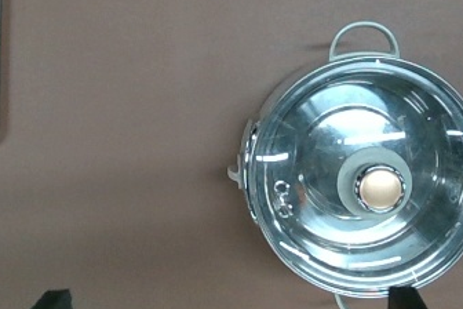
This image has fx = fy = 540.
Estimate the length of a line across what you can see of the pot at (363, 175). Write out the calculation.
Physical size ~ 23.6 cm
Edge pixels: (281, 259), (451, 88)
Apparent size = sqrt((451 - 281)**2 + (259 - 88)**2) = 241 px
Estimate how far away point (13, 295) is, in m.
0.666
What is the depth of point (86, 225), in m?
0.662
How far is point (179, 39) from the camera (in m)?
0.653
